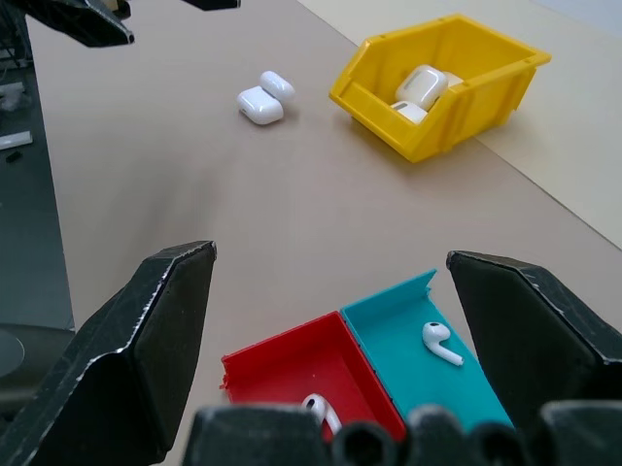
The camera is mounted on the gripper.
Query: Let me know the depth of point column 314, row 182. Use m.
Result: Around 0.343 meters.
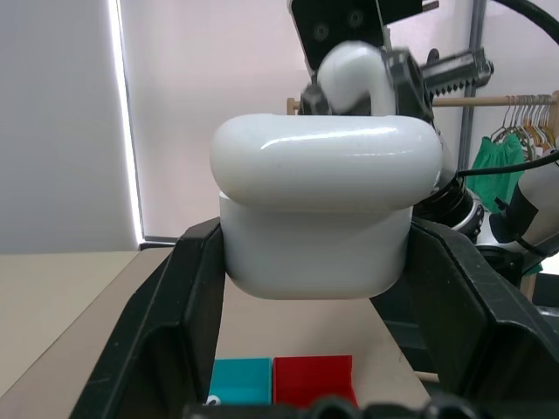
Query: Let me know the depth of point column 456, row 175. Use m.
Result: Around 0.309 meters.
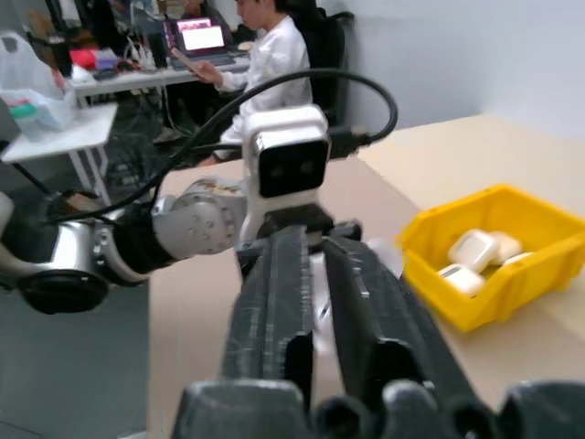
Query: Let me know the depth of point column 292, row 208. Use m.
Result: Around 0.218 meters.
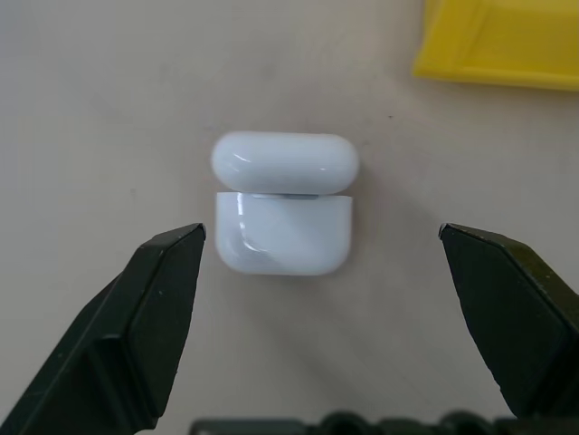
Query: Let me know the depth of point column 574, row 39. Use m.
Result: Around 0.113 meters.
